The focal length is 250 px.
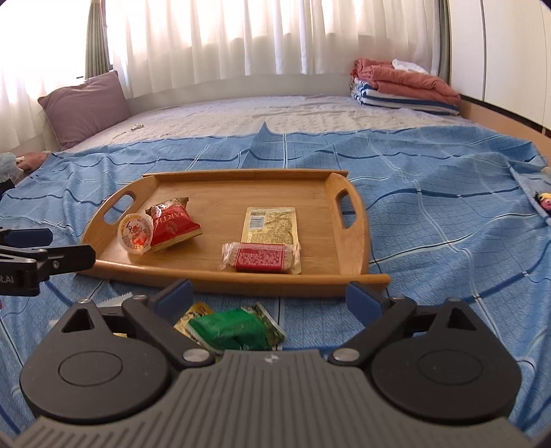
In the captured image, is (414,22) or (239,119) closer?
(239,119)

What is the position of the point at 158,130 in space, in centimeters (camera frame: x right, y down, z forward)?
(-46.0, -36.1, 93.1)

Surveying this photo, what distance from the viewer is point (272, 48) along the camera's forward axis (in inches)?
50.95

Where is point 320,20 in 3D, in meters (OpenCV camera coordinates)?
(0.280, -1.165, 1.152)

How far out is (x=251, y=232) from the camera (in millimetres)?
303

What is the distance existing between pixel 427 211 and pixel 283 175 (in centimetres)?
23.7

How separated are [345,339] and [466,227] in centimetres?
25.1

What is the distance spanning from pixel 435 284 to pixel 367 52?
1.59m

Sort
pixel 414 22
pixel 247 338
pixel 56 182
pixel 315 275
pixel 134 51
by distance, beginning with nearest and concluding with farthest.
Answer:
1. pixel 247 338
2. pixel 315 275
3. pixel 56 182
4. pixel 414 22
5. pixel 134 51

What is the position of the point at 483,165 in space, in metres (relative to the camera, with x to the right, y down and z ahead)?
(0.472, -0.121, 0.420)

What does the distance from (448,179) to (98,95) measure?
1771 millimetres

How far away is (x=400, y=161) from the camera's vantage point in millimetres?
476

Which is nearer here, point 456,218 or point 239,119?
point 456,218

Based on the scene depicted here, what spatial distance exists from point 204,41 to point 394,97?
3.818 feet

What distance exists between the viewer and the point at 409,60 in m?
1.24

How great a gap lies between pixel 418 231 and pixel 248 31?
4.944 ft

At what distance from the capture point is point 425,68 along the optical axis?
4.059ft

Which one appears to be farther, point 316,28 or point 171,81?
point 171,81

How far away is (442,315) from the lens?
0.224 ft

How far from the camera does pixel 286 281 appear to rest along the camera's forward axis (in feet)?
0.72

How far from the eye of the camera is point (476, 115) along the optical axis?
890 mm

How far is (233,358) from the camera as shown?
0.06 metres

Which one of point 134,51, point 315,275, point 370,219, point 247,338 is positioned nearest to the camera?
point 247,338
